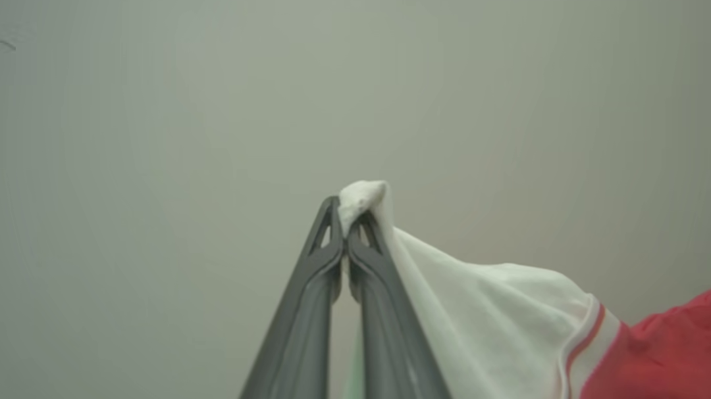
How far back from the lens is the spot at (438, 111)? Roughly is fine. About 0.47 meters.
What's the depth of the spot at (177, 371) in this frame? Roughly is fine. About 0.34 meters.
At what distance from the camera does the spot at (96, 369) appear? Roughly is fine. About 0.33 meters.
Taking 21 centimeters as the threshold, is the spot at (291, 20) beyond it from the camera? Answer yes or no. Yes.
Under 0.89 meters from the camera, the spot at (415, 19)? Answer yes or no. Yes.
